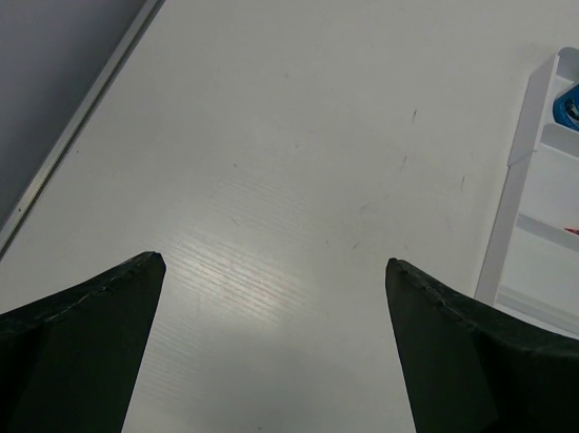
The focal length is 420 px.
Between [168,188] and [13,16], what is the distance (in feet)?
0.60

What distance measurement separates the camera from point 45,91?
15.18 inches

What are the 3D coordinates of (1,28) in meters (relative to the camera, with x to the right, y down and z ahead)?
(-0.229, -0.150, 0.326)

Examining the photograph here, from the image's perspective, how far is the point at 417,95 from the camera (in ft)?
1.46

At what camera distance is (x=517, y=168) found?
41.3cm

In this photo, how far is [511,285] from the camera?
0.40 metres

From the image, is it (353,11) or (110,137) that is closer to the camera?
(110,137)

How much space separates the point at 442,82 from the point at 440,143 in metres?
0.07

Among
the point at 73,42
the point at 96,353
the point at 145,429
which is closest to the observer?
the point at 96,353

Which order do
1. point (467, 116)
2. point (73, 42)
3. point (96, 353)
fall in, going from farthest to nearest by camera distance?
point (467, 116)
point (73, 42)
point (96, 353)

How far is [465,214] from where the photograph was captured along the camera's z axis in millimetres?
414

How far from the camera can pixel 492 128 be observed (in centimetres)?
44.2

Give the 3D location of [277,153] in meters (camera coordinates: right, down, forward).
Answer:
(-0.012, -0.062, 0.412)

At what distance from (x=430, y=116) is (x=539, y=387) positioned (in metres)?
0.42

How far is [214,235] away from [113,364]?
0.28 metres

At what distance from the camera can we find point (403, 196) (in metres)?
0.41

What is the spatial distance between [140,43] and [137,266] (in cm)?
37.3

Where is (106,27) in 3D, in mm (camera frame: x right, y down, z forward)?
(-190, -197, 428)

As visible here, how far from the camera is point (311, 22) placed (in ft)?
1.49

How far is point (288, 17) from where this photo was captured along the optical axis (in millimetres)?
454

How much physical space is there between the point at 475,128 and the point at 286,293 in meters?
0.27

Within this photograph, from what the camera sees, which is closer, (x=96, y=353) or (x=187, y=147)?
(x=96, y=353)
